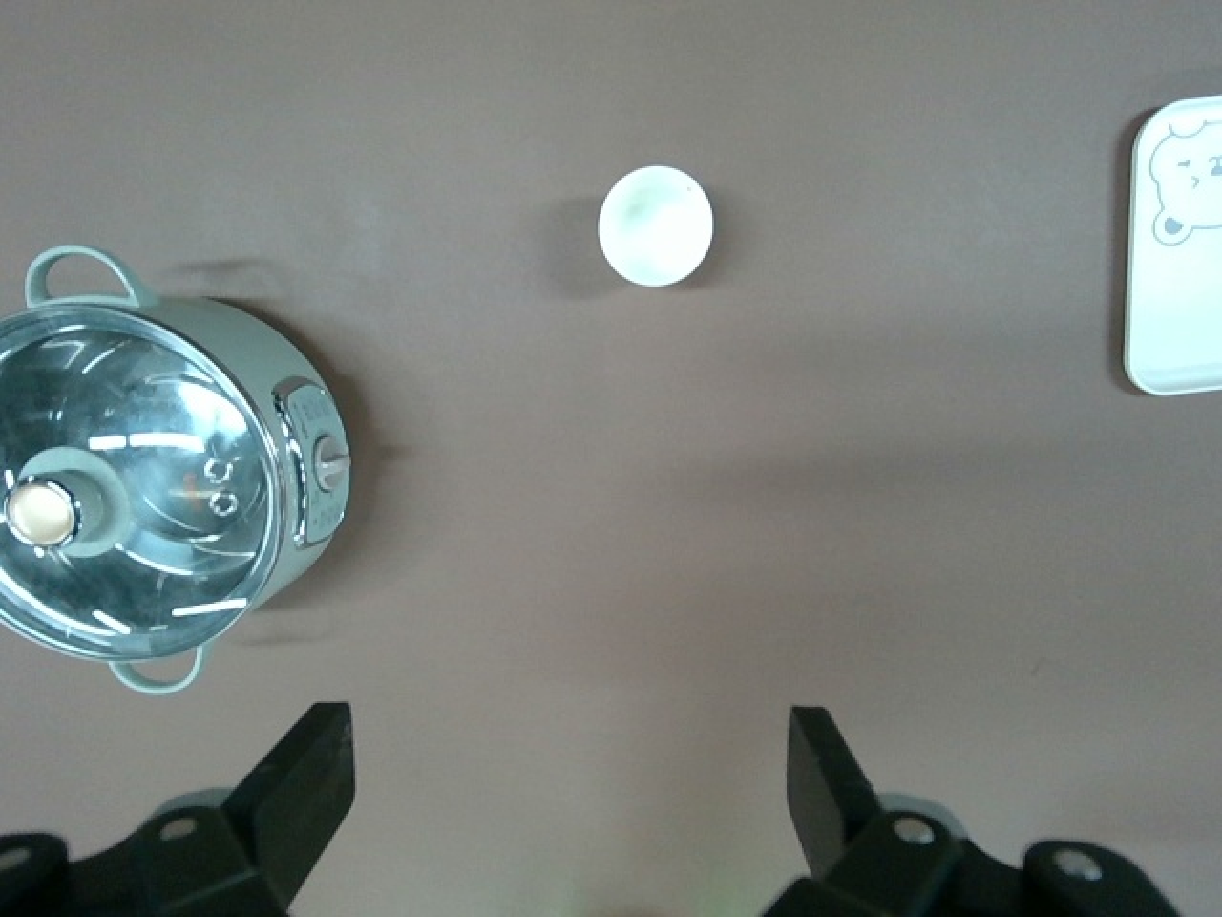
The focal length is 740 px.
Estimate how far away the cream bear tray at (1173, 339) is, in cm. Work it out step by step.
Actual size ≈ 22.0 cm
Edges: (1173, 104), (1173, 394)
Size in pixels = 394 − 104 = 290 px
Distance = focal length × actual size / size in pixels = 740 × 22.0 / 290 = 56.1 cm
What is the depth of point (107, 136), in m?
0.562
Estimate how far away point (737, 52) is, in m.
0.550
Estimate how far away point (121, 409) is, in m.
0.516
